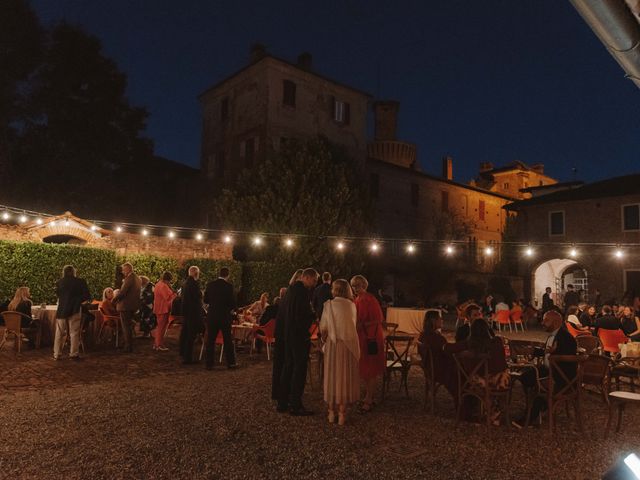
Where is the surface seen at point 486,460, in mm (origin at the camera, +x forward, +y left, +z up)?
(4332, -1445, -1914)

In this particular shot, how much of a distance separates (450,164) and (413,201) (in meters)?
9.56

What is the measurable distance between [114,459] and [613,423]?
5.28 metres

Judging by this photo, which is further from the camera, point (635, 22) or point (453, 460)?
point (453, 460)

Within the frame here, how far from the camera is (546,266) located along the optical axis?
1047 inches

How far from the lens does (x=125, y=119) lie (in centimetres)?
2566

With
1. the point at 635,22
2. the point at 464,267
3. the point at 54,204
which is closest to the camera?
the point at 635,22

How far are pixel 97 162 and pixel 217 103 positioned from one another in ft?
21.8

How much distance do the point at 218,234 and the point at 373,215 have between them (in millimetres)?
6960

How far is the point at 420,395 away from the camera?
6.92 m

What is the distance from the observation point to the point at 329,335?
5.34 metres

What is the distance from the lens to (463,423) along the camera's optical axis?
217 inches

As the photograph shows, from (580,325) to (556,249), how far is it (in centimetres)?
1377

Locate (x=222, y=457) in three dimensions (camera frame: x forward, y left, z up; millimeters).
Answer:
(4230, 826, -1843)

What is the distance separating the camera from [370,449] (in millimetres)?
4512

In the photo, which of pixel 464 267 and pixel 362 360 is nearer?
pixel 362 360

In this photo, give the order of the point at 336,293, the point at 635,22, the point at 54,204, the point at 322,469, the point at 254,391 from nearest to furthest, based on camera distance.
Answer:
the point at 635,22, the point at 322,469, the point at 336,293, the point at 254,391, the point at 54,204

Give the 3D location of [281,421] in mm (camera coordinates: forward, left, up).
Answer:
(5336, 412, -1940)

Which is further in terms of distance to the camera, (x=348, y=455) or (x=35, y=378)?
(x=35, y=378)

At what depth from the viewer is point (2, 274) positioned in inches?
487

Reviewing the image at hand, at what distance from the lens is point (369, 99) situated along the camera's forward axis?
2672 cm

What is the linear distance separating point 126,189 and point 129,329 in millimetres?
17107

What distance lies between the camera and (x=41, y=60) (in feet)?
75.8
